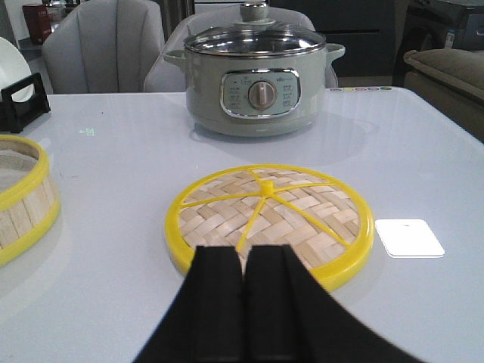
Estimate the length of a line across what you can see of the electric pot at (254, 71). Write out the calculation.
Actual span ~ 25.8 cm
Edges: (187, 38), (319, 111)
Apparent span = sqrt((319 - 187)**2 + (111 - 38)**2) = 151 px
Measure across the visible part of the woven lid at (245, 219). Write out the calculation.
Actual span ~ 21.2 cm
Edges: (169, 210), (372, 235)
Apparent span = sqrt((372 - 169)**2 + (235 - 210)**2) = 205 px
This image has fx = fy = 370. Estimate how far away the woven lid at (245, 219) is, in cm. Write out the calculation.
Depth = focal length * actual span / apparent span = 370 * 21.2 / 205 = 38.3 cm
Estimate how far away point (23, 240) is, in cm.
37.9
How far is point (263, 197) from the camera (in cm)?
38.6
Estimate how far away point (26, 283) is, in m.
0.348
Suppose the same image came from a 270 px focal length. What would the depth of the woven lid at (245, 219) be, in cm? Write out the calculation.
Depth = focal length * actual span / apparent span = 270 * 21.2 / 205 = 27.9 cm
